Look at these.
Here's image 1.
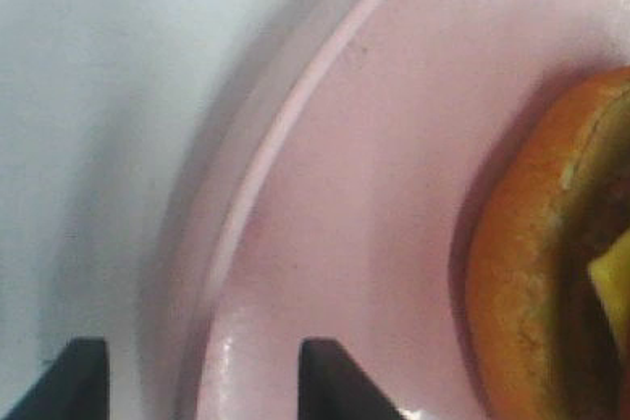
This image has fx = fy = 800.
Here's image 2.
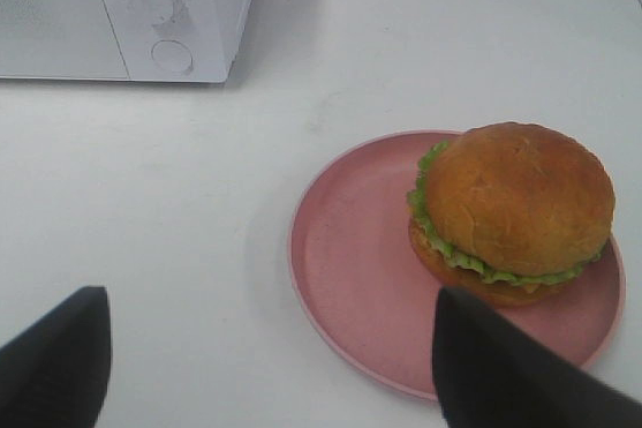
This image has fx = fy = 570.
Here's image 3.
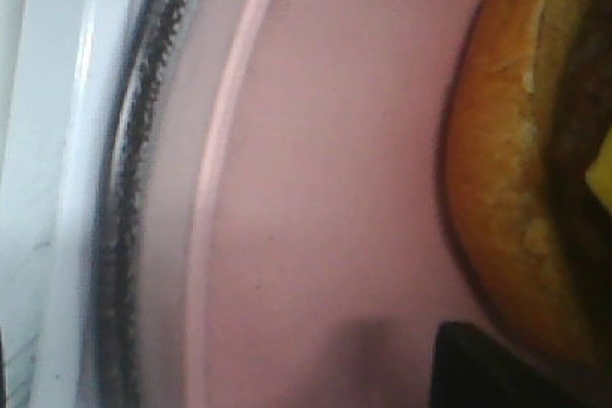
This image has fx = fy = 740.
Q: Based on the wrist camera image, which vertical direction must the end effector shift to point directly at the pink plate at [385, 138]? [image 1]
up
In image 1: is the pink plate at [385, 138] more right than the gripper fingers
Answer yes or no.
yes
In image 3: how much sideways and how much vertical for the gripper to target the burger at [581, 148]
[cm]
right: 7 cm, then up: 3 cm
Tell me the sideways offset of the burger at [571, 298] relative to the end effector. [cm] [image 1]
right: 7 cm
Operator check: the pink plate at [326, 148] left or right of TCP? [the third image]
right
